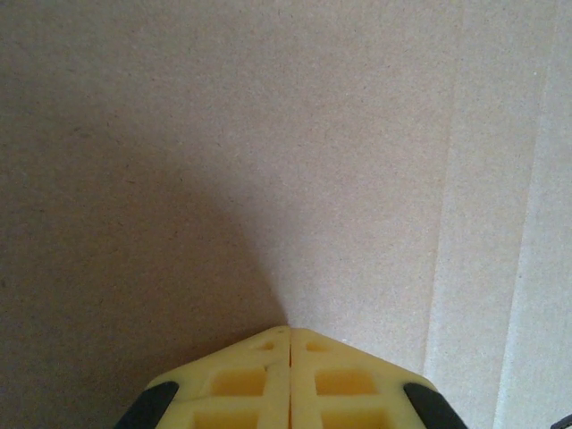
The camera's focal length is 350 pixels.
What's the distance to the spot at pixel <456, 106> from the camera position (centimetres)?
11.5
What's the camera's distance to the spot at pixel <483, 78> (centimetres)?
11.9
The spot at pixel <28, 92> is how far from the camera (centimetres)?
6.3
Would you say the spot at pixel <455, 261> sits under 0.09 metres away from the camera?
no
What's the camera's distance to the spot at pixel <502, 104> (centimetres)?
12.6
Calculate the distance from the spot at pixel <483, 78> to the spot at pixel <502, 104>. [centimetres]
1.5
